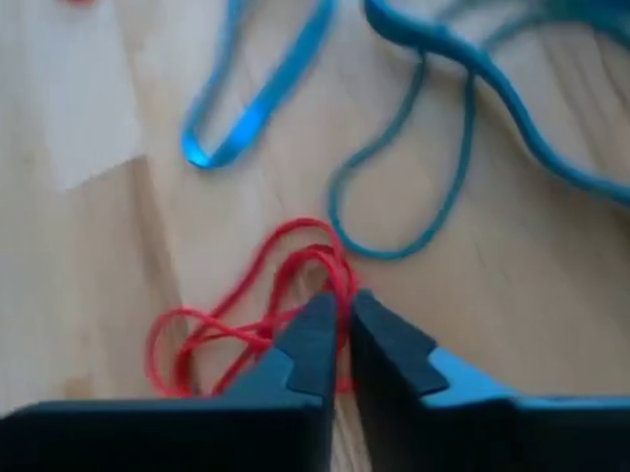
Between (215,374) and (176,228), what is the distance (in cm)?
4.9

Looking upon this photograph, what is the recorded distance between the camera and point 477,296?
112 millimetres

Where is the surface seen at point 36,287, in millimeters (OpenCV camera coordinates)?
(-107, 20, 159)

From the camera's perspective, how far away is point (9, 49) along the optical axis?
0.563 ft

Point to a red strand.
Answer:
(339,269)

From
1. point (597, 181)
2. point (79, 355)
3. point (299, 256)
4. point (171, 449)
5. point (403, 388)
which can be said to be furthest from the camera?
point (79, 355)

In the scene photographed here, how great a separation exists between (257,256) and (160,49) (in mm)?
83

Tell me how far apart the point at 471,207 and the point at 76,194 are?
13.7cm

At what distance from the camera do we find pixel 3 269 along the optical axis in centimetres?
16.5

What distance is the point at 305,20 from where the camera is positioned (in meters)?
0.132

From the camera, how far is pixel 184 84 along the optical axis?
144 mm

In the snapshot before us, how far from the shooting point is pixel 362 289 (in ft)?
0.372

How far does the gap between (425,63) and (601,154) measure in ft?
0.166

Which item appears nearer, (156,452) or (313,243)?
(156,452)

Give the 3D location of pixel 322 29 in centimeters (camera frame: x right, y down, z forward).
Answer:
(0.2, -6.3, 12.9)

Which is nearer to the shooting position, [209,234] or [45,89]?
[209,234]

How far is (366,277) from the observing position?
12.1 cm

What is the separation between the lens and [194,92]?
14.3cm
